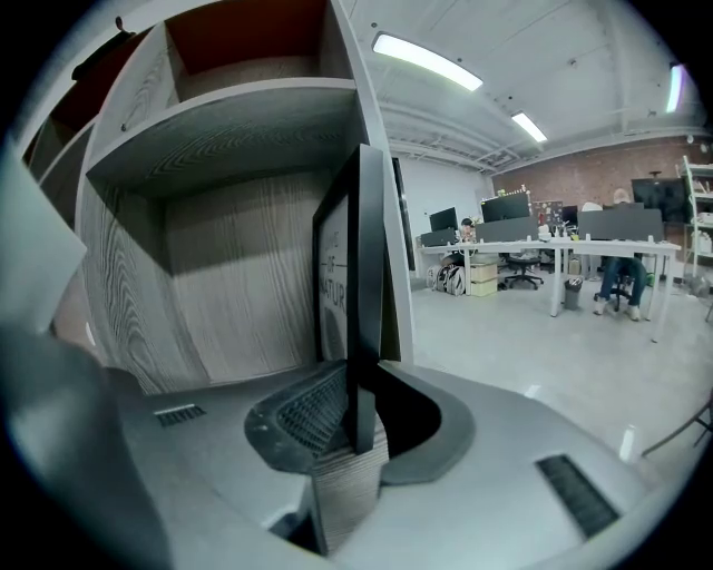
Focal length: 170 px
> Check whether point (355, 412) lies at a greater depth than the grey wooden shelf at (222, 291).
No
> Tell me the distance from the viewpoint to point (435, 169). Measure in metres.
3.542 metres
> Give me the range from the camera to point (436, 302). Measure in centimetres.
260.5 centimetres
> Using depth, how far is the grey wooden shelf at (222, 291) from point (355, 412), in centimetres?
21.2 centimetres
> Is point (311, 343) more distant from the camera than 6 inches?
Yes
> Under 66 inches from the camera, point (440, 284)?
No
